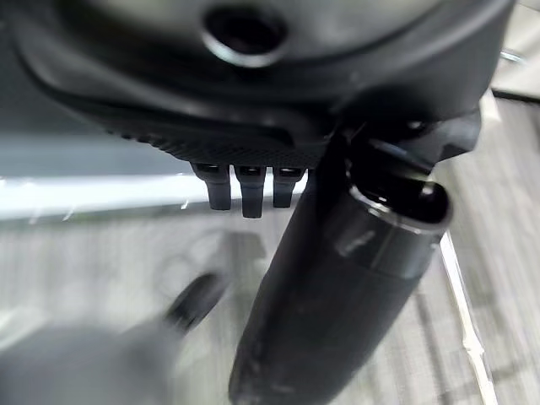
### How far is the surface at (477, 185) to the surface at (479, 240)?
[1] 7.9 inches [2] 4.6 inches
1

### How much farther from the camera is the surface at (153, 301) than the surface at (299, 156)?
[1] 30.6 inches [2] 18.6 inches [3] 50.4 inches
2

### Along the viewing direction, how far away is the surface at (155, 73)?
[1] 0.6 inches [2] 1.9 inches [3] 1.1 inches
2

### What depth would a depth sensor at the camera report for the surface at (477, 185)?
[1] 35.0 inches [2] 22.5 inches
1

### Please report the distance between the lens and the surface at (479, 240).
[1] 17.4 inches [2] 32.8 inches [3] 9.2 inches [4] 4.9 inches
2

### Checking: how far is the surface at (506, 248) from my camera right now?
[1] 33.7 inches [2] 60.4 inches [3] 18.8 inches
1

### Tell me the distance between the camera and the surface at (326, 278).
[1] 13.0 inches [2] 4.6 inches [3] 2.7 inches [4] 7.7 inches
3

